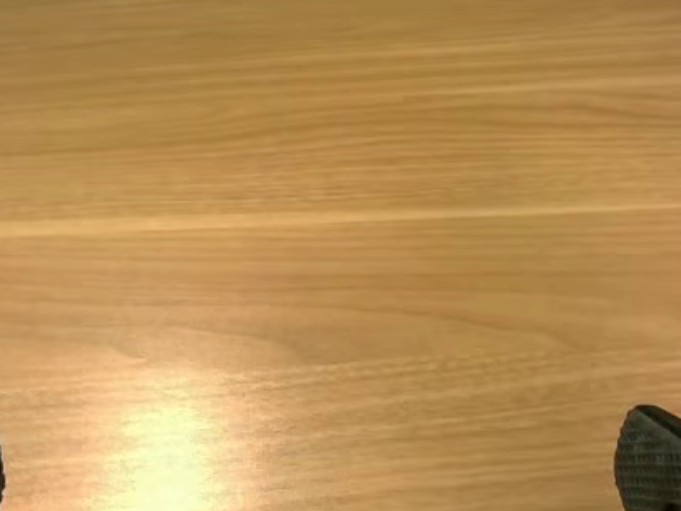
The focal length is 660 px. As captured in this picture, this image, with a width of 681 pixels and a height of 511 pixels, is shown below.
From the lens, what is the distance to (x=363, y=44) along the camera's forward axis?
43.0 cm

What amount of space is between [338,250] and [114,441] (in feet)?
0.406

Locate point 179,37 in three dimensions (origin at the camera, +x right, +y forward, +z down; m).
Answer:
(-0.111, 0.440, -0.150)

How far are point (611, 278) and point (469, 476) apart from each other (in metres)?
0.114

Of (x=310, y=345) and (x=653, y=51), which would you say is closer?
(x=310, y=345)

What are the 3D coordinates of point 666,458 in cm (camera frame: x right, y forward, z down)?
(3.6, 7.5, 2.2)

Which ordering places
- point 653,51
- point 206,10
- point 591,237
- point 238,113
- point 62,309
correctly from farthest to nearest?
1. point 206,10
2. point 653,51
3. point 238,113
4. point 591,237
5. point 62,309

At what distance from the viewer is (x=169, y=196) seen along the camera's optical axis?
0.324 meters

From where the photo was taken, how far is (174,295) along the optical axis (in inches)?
10.94

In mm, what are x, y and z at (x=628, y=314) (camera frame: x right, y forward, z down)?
(115, 271, 23)

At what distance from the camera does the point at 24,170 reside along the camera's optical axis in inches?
13.39

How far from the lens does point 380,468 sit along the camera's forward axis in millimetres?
225

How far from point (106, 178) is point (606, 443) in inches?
10.17

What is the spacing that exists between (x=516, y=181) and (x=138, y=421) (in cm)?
21.0

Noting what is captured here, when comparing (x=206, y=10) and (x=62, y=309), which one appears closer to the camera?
(x=62, y=309)

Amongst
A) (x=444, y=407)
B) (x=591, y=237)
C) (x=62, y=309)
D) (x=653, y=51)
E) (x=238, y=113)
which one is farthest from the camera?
(x=653, y=51)

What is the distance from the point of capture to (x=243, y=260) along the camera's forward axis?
0.959 feet

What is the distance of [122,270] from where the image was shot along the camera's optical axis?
288mm

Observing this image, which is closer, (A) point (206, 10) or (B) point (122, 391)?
(B) point (122, 391)

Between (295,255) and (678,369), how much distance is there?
0.158 metres

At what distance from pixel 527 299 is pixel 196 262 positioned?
0.143 metres

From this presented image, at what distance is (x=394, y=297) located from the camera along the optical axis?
0.277m

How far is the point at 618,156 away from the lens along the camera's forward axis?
34.4 cm
